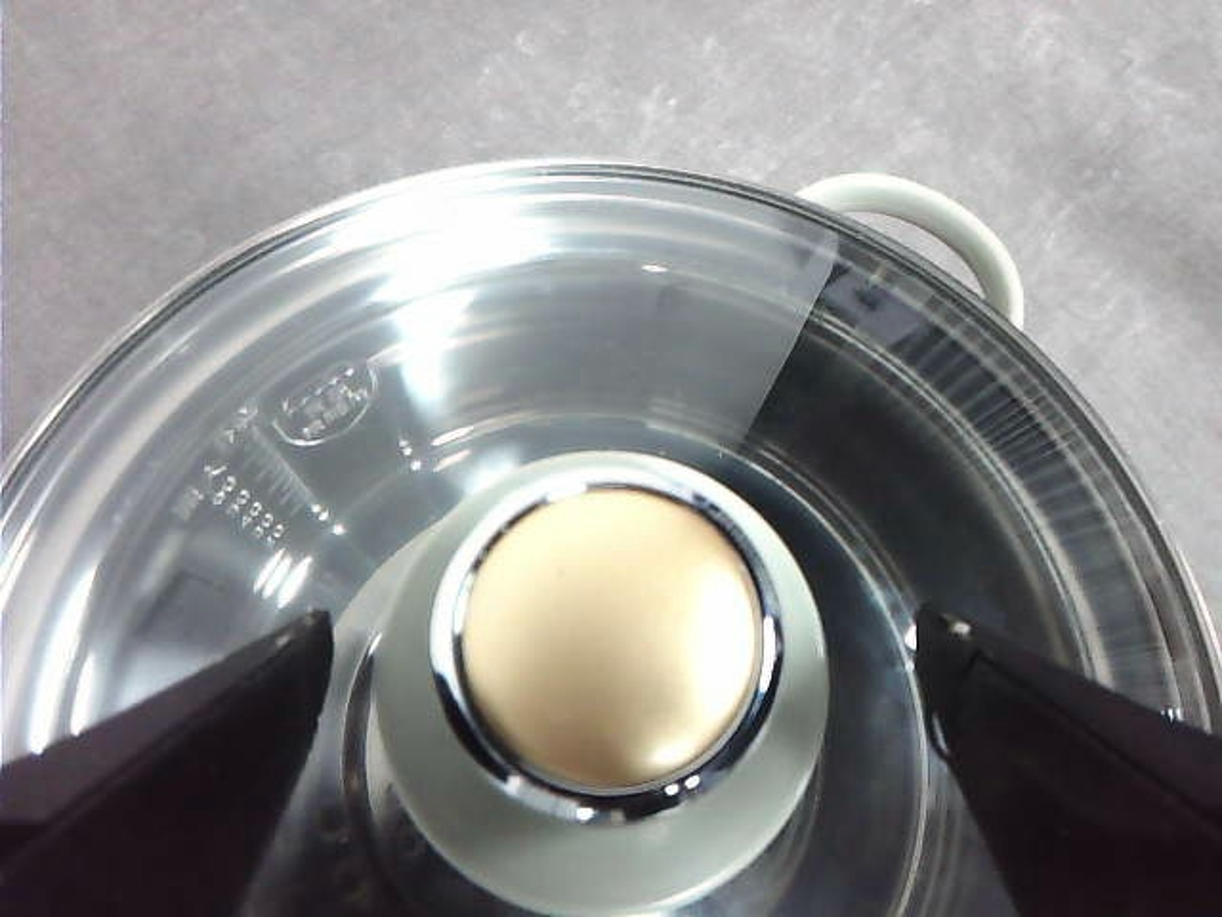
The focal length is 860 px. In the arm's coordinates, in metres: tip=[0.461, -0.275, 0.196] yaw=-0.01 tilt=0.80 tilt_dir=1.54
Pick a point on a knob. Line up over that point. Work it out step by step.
Knob: pixel (611, 660)
Going straight down, the gripper lands at: (624, 634)
Offset right in the image ≈ -0.002 m
Offset up in the image ≈ -0.008 m
Image right, in the arm's axes = (cos(yaw), sin(yaw)) = (cos(-0.01), sin(-0.01)) = (1.000, -0.010)
Image up, in the arm's axes = (-sin(yaw), cos(yaw)) = (0.010, 1.000)
Move = offset right · image right + offset up · image up = -0.002 · (1.000, -0.010) + (-0.008) · (0.010, 1.000) = (-0.002, -0.008) m
New position = tip + move = (0.461, -0.275) + (-0.002, -0.008) = (0.459, -0.283) m
Length of the move = √((-0.002)² + (-0.008)²) = 0.008 m
Lined up before moving (within 0.02 m)? 0.008 < 0.02, so yes
